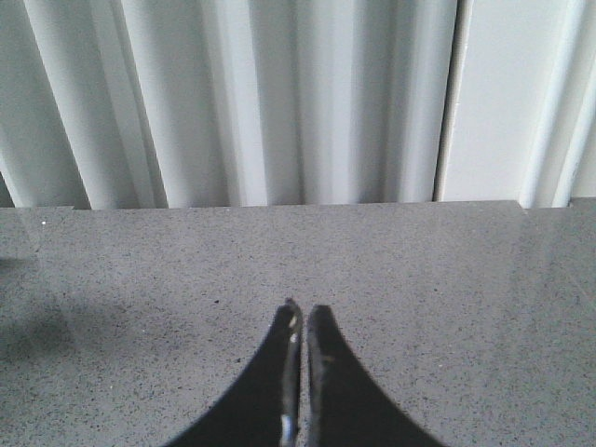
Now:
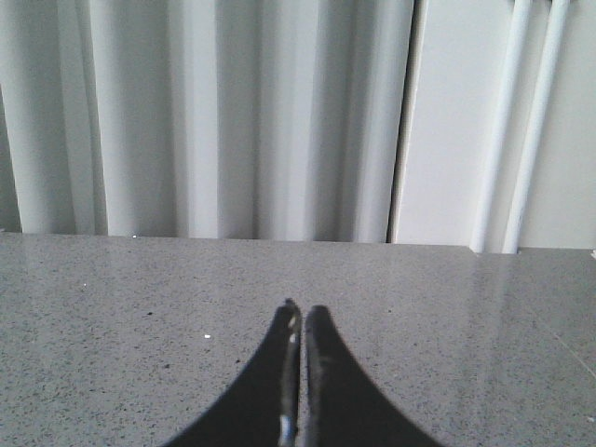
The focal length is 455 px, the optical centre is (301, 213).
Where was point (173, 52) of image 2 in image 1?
[207, 28]
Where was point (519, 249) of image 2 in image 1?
[570, 200]
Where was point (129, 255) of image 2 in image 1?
[189, 232]
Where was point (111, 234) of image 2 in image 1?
[170, 204]
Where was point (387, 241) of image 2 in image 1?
[434, 196]
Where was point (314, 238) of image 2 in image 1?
[360, 199]
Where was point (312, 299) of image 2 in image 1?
[360, 278]
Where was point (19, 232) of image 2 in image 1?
[87, 209]
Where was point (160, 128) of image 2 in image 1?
[202, 105]
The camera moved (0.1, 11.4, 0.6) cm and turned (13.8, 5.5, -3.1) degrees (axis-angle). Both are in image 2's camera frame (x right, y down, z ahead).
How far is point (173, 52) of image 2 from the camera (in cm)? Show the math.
Match in image 1: (207, 28)
Lens distortion: small
Without the rotation = (207, 28) rotated by (-13.8, -5.5, 3.1) degrees = (175, 138)
Shift in y = 138 - 52 = 86 px
Pixels from centre = 138 - 213 = -75 px
Depth = (focal length * move down - pixels from centre * move ahead) / shift = (455 * 11.4 - (-75) * 0.6) / 86 = (5187 - (-45)) / 86 = 5232 / 86 = 60.8 cm
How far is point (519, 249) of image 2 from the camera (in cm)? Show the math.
Match in image 1: (570, 200)
Lens distortion: small
Without the rotation = (570, 200) rotated by (-13.8, -5.5, 3.1) degrees = (517, 322)
Shift in y = 322 - 249 = 73 px
Pixels from centre = 322 - 213 = 109 px
Depth = (focal length * move down - pixels from centre * move ahead) / shift = (455 * 11.4 - 109 * 0.6) / 73 = (5187 - 65.4) / 73 = 5121.6 / 73 = 70.2 cm
